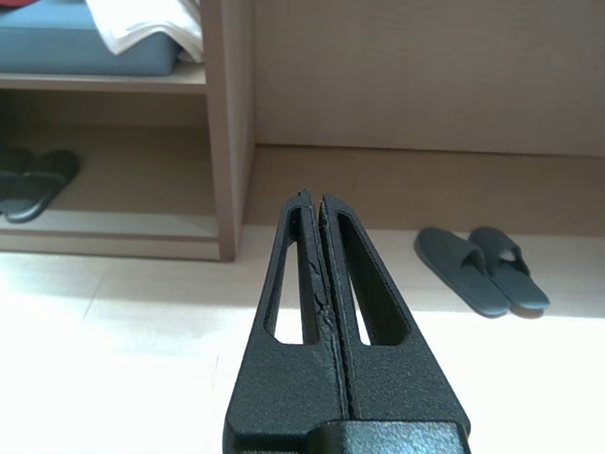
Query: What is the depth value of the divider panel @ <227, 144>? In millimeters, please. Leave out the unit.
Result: 841
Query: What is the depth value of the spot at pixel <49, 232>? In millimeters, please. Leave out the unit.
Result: 982
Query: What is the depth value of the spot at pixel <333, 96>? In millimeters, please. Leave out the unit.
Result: 1325
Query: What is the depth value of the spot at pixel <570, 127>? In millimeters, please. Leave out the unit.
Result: 1377
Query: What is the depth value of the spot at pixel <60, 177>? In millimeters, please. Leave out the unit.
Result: 1088
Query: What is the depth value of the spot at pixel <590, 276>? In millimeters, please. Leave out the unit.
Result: 1052
